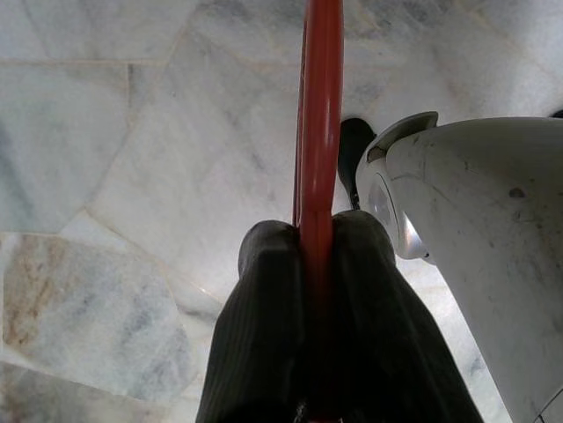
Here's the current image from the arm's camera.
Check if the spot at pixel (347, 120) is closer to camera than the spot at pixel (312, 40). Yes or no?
No.
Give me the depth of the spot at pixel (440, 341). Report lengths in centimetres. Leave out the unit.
6
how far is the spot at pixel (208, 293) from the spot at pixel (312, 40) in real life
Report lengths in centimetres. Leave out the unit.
65
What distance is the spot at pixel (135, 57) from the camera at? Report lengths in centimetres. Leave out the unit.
60
